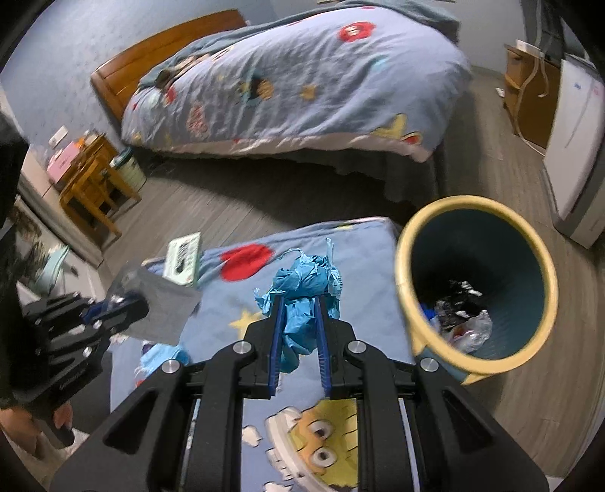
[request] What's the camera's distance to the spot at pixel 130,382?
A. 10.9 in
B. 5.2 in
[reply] A. 10.9 in
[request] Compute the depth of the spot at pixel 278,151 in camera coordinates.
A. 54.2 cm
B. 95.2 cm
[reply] A. 54.2 cm
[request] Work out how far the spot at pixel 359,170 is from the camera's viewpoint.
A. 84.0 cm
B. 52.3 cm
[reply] B. 52.3 cm
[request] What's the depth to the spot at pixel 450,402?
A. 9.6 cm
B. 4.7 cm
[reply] B. 4.7 cm
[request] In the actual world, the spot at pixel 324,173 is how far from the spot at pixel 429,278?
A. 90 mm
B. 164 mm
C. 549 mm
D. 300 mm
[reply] C. 549 mm
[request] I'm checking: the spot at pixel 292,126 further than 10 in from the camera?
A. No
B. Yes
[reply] B. Yes
